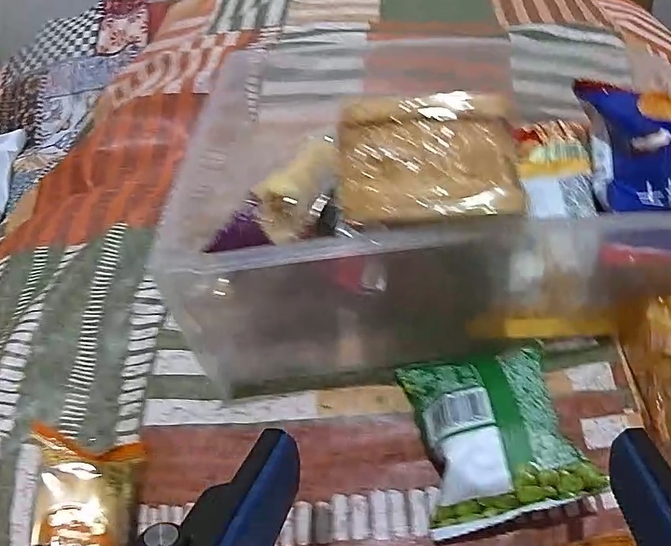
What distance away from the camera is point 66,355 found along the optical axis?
217 mm

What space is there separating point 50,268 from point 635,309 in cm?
30.2

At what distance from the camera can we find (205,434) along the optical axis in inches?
7.30

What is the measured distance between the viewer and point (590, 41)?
375 mm

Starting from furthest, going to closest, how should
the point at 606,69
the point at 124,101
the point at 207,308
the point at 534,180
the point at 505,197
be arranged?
the point at 124,101 → the point at 606,69 → the point at 534,180 → the point at 207,308 → the point at 505,197

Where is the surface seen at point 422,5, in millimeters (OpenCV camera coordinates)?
(69, -256, 420)

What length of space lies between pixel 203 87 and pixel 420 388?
0.971ft

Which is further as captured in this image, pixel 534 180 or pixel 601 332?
pixel 534 180

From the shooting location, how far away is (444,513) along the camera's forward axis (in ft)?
0.46

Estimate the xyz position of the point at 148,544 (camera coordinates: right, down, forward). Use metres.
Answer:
(-0.036, 0.046, 0.074)

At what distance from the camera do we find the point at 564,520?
13.8 cm

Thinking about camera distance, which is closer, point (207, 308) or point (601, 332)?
point (207, 308)

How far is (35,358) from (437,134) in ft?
0.69

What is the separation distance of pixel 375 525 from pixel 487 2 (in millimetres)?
463

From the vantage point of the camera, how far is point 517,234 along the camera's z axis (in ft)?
0.46

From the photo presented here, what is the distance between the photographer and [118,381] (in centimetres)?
21.0

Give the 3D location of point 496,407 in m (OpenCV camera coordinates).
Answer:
(0.050, 0.043, 0.148)

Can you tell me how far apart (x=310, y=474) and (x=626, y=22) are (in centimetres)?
50.1

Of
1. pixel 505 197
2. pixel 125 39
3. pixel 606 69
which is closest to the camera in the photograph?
pixel 505 197

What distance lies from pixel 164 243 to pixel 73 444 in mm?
91

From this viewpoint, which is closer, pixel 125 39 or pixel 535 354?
pixel 535 354

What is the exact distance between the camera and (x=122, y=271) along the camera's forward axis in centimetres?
24.6

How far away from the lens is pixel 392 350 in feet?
0.61
